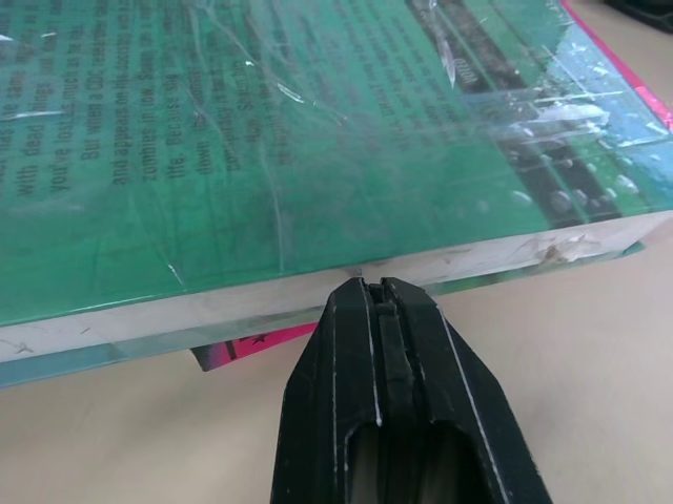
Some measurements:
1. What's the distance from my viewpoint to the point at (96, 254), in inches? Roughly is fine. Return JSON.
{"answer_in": 4}
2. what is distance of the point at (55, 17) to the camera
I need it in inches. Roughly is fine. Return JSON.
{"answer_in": 5}
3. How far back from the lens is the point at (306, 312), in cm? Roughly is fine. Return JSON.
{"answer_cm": 12}
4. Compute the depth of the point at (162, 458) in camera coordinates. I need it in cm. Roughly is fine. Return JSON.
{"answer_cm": 11}
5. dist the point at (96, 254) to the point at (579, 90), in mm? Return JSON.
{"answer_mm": 161}
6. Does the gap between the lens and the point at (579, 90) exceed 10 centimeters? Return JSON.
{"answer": true}
